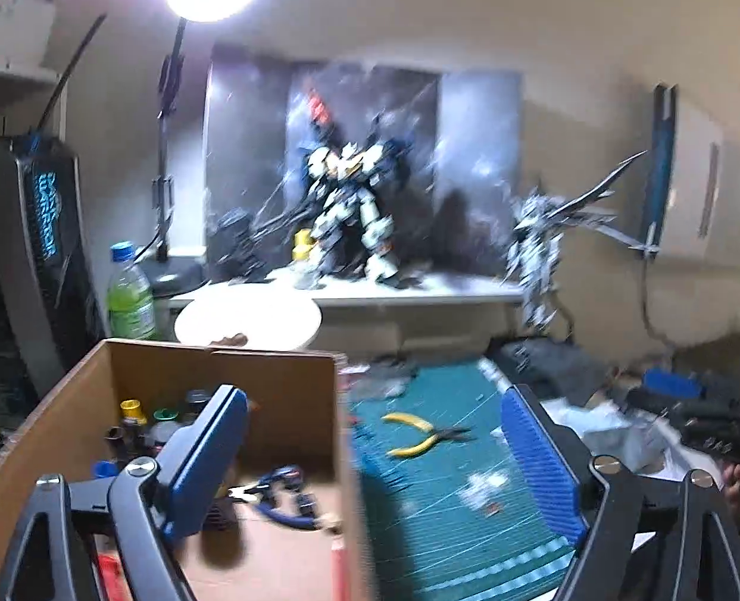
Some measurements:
<question>Give me the range from the camera to point 561,128.
Options: 68 cm | 20 cm | 11 cm | 37 cm</question>
<answer>68 cm</answer>
<question>What is the depth value of the cardboard box at 78,429?
Options: 6 cm | 13 cm | 25 cm</question>
<answer>25 cm</answer>
<question>How much distance lies between point 315,118 and the green cutting mat at 435,517, point to point?
Options: 121 cm | 60 cm</question>
<answer>60 cm</answer>
<question>Which is at less depth: point 302,214 or the green cutting mat at 435,517?
Options: point 302,214 | the green cutting mat at 435,517</question>
<answer>the green cutting mat at 435,517</answer>
<question>Guess how far the blurred robot model at 345,209 is from the lens.
Options: 108 cm | 77 cm | 54 cm | 38 cm</question>
<answer>54 cm</answer>
<question>Please identify which of point 549,96 and point 165,469 is nearest the camera.
Options: point 165,469 | point 549,96</question>
<answer>point 165,469</answer>
<question>Depth comparison between point 295,412 and point 67,390: which is farther?
Options: point 67,390 | point 295,412</question>
<answer>point 295,412</answer>
